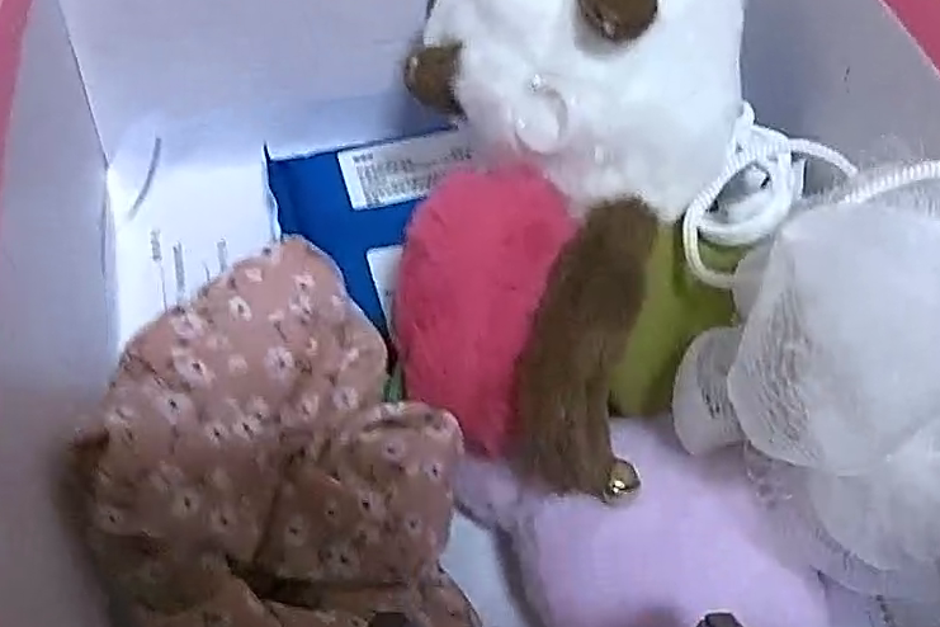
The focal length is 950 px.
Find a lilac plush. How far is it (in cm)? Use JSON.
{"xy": [623, 579], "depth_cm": 19.3}
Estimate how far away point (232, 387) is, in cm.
17.8
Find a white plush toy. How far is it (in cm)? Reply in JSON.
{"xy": [581, 39], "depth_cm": 17.9}
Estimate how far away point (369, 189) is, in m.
0.26
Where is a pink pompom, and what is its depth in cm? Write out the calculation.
Location: (482, 246)
Opposite edges: (437, 406), (510, 168)
Size in the image = √((510 - 437)² + (406 - 168)²) = 249 px
True size ≈ 5.3 cm
Distance from the camera = focal length × true size / size in the image = 950 × 5.3 / 249 = 20.2 cm
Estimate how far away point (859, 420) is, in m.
0.16
